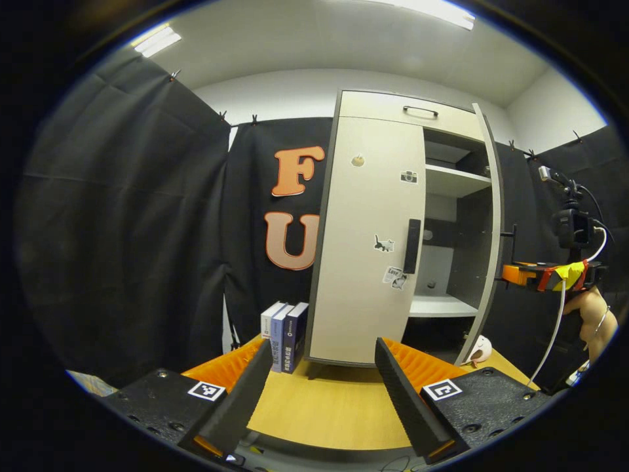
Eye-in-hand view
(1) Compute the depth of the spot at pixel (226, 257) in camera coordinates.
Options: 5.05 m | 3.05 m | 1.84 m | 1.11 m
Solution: 1.11 m
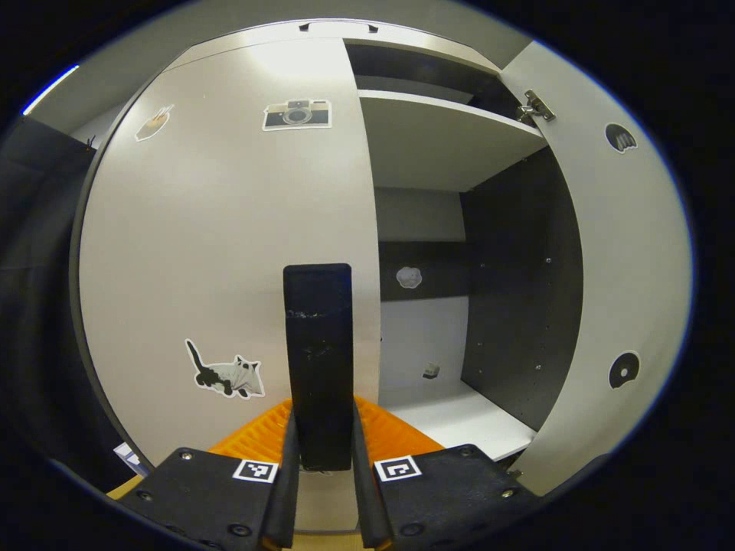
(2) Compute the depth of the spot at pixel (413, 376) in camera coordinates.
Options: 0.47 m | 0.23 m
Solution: 0.47 m
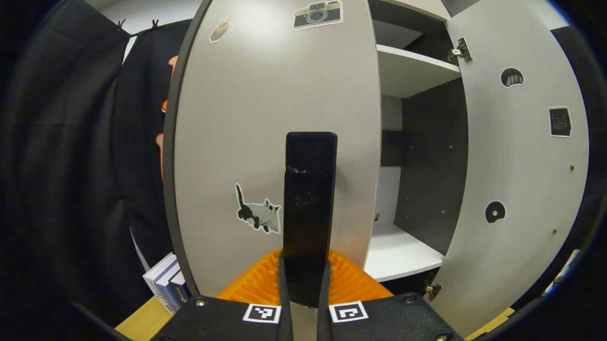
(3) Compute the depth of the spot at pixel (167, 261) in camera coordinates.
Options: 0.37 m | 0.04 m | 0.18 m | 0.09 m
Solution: 0.18 m
